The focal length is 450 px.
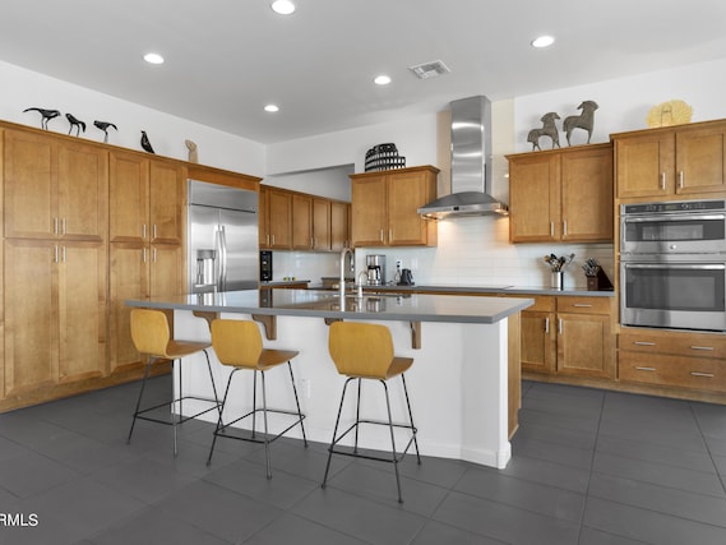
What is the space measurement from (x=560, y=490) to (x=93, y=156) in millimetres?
4390

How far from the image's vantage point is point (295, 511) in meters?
2.08

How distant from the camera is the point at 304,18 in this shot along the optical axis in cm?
324

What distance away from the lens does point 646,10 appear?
3236 mm

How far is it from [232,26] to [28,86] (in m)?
2.15

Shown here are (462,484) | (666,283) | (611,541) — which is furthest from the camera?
(666,283)

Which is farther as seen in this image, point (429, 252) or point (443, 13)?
point (429, 252)

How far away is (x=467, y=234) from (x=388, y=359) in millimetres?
3354

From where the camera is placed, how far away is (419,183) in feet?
17.2

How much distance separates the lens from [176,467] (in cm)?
252

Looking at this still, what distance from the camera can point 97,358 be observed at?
4.05 m

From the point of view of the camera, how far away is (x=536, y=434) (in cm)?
303

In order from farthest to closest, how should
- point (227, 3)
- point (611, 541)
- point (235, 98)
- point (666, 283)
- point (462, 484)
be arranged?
point (235, 98) > point (666, 283) > point (227, 3) > point (462, 484) > point (611, 541)

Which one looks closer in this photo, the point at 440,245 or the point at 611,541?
the point at 611,541

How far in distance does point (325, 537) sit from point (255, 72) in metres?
3.83

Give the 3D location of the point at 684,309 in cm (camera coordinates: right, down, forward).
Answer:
(269, 31, 384)

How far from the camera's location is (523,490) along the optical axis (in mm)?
2270

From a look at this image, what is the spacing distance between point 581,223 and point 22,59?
17.1ft

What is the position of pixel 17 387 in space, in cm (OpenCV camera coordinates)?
(-273, 90, 351)

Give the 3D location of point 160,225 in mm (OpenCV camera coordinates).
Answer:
(-2089, -486, 4605)

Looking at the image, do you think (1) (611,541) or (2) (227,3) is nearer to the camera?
(1) (611,541)

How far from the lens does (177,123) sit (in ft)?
17.7

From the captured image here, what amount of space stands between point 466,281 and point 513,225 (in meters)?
0.87
